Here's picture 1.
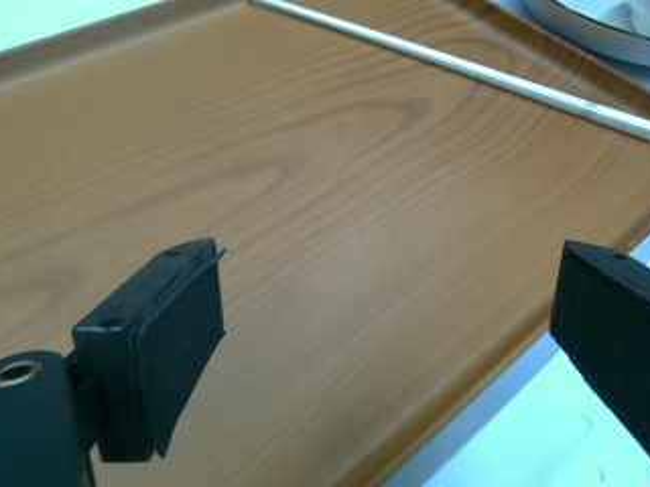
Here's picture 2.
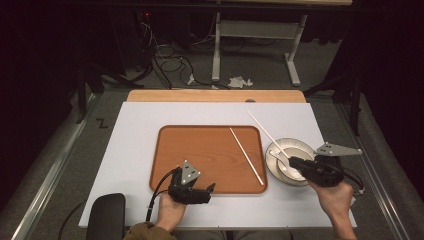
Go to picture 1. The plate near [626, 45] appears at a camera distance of 223 millimeters.
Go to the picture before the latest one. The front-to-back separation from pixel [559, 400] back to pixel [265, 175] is 53 millimeters.
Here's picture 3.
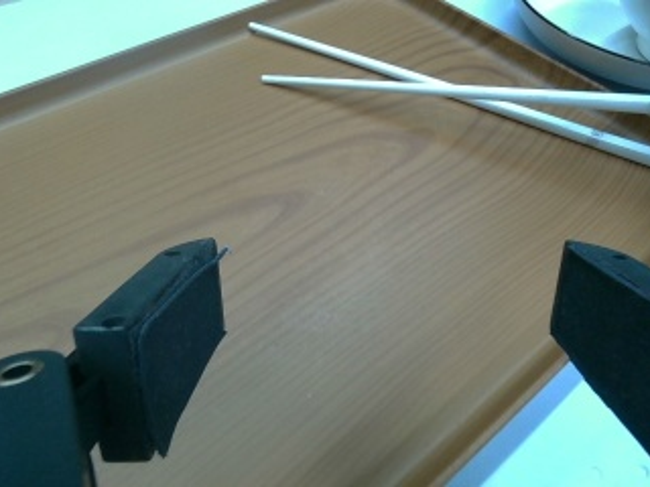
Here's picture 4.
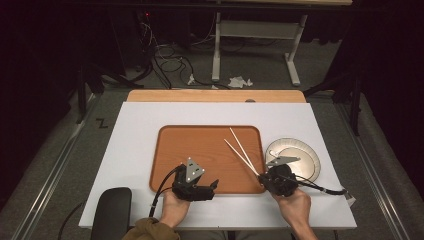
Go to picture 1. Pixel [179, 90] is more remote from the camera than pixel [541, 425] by 91 millimeters.
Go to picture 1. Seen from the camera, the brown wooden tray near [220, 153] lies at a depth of 204 millimeters.
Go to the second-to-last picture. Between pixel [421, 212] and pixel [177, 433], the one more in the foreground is pixel [177, 433].
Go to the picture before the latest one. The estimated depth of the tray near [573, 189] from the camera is 199 millimeters.
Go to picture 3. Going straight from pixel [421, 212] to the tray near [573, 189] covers 74 millimeters.
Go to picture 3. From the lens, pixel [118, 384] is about 68 millimeters away.
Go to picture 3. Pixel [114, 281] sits 177 millimeters from the camera.
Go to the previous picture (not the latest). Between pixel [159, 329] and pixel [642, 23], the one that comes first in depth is pixel [159, 329].
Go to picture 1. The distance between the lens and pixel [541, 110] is 222 millimeters.
